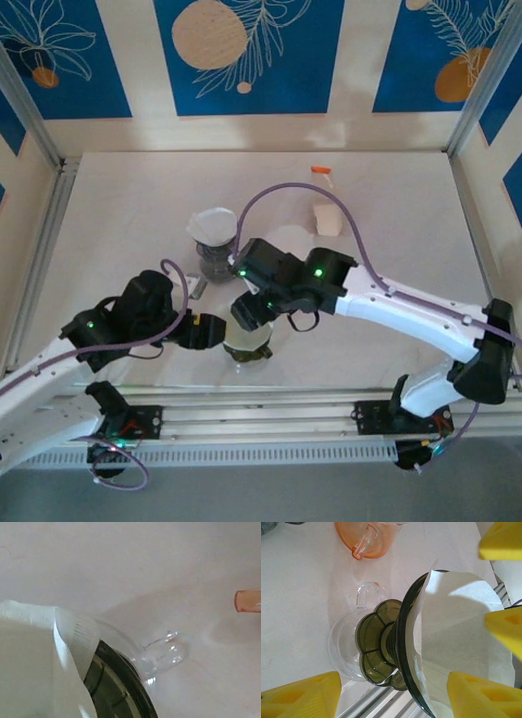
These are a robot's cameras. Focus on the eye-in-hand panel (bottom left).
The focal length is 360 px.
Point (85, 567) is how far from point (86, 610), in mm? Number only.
35
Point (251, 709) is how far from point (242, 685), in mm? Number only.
19
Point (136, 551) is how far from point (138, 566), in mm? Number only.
12
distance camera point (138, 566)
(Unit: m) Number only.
0.287
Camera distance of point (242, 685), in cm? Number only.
28.4
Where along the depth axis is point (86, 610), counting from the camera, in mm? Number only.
287
